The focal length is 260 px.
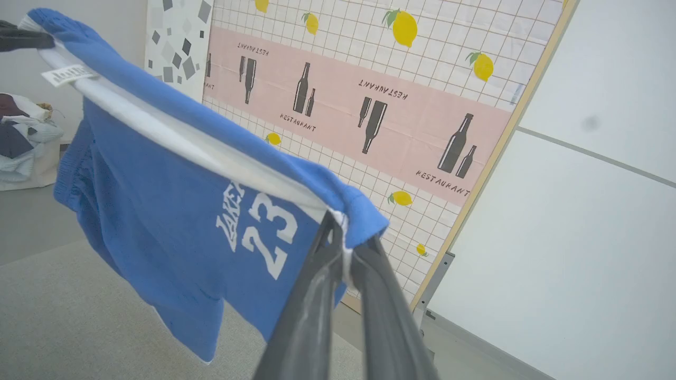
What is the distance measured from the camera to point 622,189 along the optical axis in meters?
0.738

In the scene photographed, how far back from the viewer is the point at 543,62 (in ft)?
2.122

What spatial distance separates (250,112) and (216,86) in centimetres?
23.7

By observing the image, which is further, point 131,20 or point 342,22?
point 131,20

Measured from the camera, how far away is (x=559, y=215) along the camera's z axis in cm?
83.2

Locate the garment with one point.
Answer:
[158, 210]

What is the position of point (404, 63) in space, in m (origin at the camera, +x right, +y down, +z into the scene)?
(0.206, -0.392, 0.810)

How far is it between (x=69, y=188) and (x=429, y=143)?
81.2 centimetres

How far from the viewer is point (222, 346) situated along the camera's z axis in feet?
1.545

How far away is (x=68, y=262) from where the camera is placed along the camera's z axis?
1.800 ft

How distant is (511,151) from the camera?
854 mm

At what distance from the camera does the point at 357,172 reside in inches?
37.93

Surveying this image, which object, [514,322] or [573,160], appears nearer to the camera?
[573,160]

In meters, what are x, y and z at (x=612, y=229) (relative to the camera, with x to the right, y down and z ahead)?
(0.844, 0.124, 0.772)

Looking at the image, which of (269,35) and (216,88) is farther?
(216,88)

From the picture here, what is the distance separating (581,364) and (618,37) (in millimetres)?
1077

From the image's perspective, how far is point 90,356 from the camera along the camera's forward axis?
397 millimetres

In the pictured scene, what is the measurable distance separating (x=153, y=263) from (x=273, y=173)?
0.648ft
